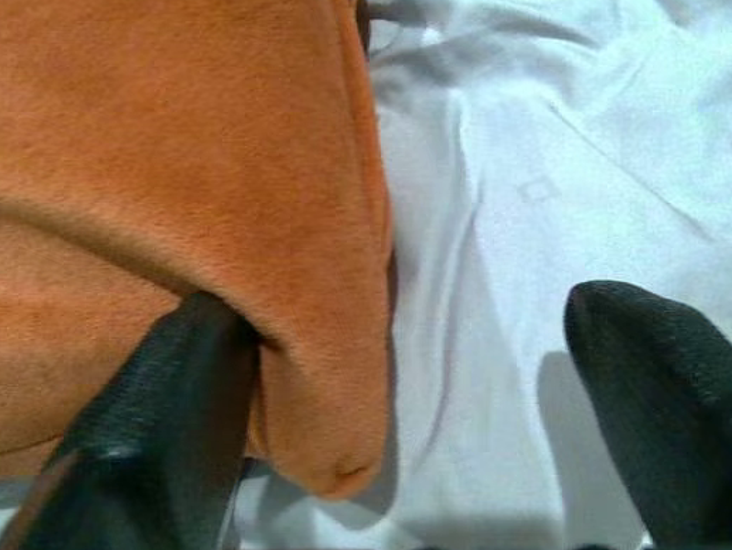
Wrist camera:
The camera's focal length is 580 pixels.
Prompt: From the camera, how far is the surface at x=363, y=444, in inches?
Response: approximately 4.0 in

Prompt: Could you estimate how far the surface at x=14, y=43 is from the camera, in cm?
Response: approximately 10.5 cm

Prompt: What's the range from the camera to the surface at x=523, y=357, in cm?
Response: approximately 13.8 cm

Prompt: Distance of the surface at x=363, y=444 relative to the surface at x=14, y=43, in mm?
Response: approximately 97 mm

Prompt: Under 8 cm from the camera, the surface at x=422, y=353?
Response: no

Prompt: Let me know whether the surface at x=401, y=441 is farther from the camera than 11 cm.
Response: yes

